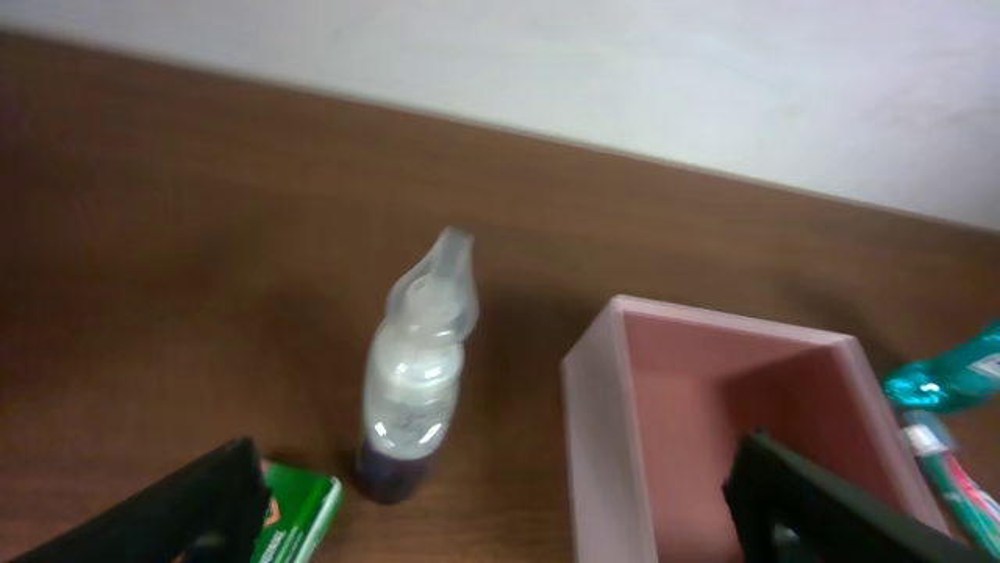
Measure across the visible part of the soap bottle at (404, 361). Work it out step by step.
Physical span ~ 4.3 cm
Endpoints: (369, 353), (460, 375)
Apparent span = sqrt((460 - 369)**2 + (375 - 353)**2) = 94 px
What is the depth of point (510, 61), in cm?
50.9
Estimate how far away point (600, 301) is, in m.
0.456
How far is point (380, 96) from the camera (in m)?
0.536
